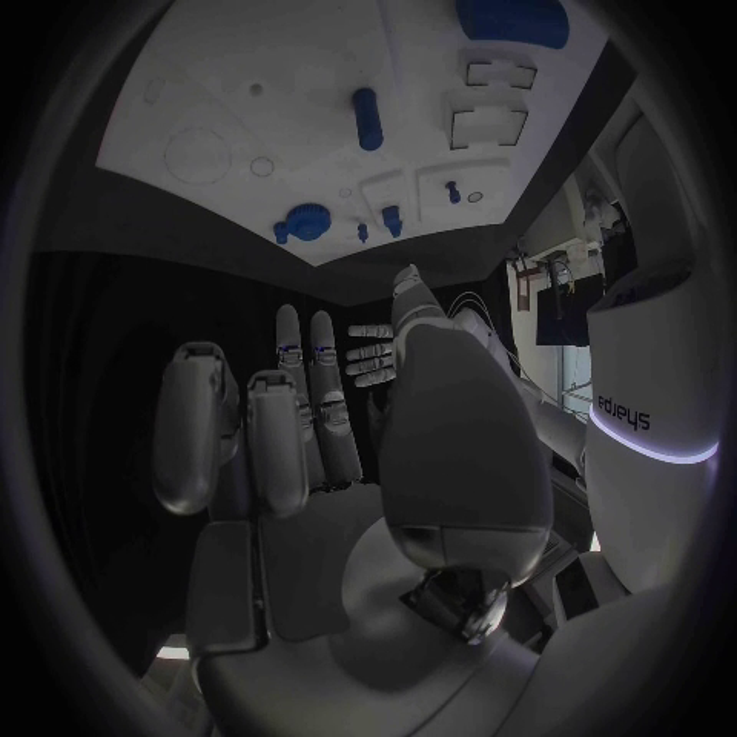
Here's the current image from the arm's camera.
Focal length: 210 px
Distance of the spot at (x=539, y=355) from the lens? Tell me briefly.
Its depth is about 257.0 cm.
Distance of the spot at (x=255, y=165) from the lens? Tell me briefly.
Its depth is about 14.3 cm.
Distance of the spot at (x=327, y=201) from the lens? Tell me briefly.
Its depth is about 22.4 cm.
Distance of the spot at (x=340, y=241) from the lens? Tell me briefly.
Its depth is about 33.0 cm.
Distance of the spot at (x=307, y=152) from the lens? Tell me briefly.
Its depth is about 14.4 cm.
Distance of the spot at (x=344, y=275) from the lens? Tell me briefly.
Its depth is about 49.8 cm.
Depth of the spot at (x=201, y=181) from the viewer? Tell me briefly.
The spot at (x=201, y=181) sits about 13.3 cm away.
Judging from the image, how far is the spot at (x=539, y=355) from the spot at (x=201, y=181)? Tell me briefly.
About 382.5 cm.
